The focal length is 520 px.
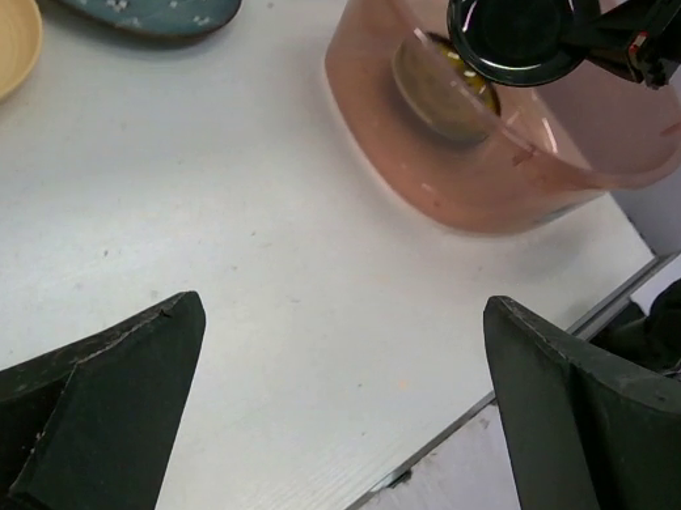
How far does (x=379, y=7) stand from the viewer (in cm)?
43.5

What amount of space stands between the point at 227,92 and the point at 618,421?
0.483 m

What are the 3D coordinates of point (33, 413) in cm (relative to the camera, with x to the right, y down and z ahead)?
(-4.5, 2.4, 7.7)

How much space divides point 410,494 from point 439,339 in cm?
13.9

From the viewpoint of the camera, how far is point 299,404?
390 millimetres

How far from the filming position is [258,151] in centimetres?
47.9

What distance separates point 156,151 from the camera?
0.432 metres

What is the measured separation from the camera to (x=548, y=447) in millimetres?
98

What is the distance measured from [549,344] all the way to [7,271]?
0.355 m

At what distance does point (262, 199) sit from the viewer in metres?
0.457

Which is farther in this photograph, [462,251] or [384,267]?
[462,251]

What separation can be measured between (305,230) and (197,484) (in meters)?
0.222

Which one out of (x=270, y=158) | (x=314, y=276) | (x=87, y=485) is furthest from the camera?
(x=270, y=158)

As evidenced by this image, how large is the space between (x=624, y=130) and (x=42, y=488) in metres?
0.724

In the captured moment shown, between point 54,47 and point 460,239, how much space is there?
1.366 ft

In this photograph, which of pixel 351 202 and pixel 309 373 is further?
pixel 351 202

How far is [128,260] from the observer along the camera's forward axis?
14.99 inches

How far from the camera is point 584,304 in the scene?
59.6 centimetres

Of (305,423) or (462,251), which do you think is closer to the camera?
(305,423)

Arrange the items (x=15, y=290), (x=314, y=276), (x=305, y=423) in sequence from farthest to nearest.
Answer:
(x=314, y=276)
(x=305, y=423)
(x=15, y=290)

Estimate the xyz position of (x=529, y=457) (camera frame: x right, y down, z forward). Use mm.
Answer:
(41, 44, 109)

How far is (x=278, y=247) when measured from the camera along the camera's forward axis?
0.443 metres

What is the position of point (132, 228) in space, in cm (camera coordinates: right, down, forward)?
(-15.7, -2.0, 39.3)
